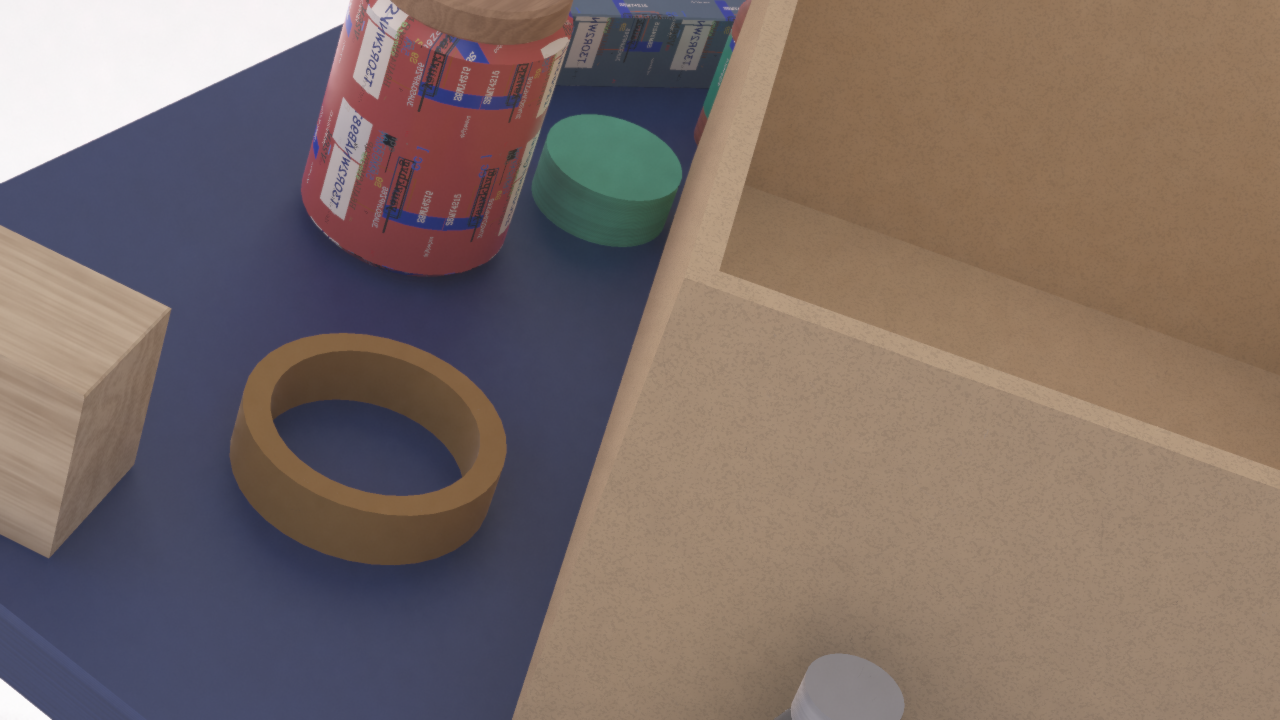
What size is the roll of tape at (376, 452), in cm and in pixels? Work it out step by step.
True size: about 9.3 cm
Opposite edges: (240, 407), (494, 491)
Apparent size = sqrt((494 - 240)^2 + (491 - 407)^2) = 268 px
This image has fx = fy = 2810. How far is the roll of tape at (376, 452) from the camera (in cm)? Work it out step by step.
Depth = focal length * true size / apparent size = 2810 * 9.3 / 268 = 97.5 cm
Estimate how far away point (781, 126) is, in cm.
119.6
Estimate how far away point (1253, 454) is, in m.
1.171
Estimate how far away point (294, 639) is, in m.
0.935
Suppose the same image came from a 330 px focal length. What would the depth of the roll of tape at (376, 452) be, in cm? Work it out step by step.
Depth = focal length * true size / apparent size = 330 * 9.3 / 268 = 11.5 cm
